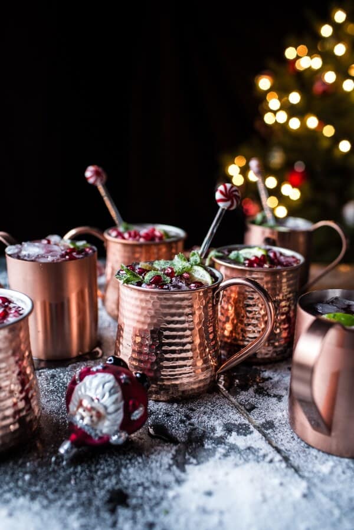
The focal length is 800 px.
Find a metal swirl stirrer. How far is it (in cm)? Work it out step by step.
Position in the image: (225, 204)
Opposite edges: (200, 256), (232, 185)
Apparent size = sqrt((232 - 200)^2 + (256 - 185)^2) = 78 px
Physical size: about 7.0 cm
Distance from the camera = focal length * physical size / apparent size = 800 * 7.0 / 78 = 71.8 cm
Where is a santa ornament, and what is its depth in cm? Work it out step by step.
Position in the image: (105, 405)
Opposite edges: (64, 454), (132, 372)
Apparent size = sqrt((132 - 64)^2 + (454 - 372)^2) = 107 px
Physical size: about 7.8 cm
Distance from the camera = focal length * physical size / apparent size = 800 * 7.8 / 107 = 58.3 cm
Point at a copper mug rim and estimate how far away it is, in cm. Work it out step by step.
Position in the image: (259, 268)
Opposite edges: (212, 256), (304, 261)
Apparent size = sqrt((304 - 212)^2 + (261 - 256)^2) = 92 px
Physical size: about 8.5 cm
Distance from the camera = focal length * physical size / apparent size = 800 * 8.5 / 92 = 73.9 cm
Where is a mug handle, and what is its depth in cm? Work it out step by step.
Position in the image: (307, 371)
Opposite edges: (311, 426), (315, 318)
Apparent size = sqrt((315 - 311)^2 + (426 - 318)^2) = 108 px
Physical size: about 7.7 cm
Distance from the camera = focal length * physical size / apparent size = 800 * 7.7 / 108 = 57.0 cm
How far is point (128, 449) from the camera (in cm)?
60.0
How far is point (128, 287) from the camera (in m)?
0.649
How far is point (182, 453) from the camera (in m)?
0.595
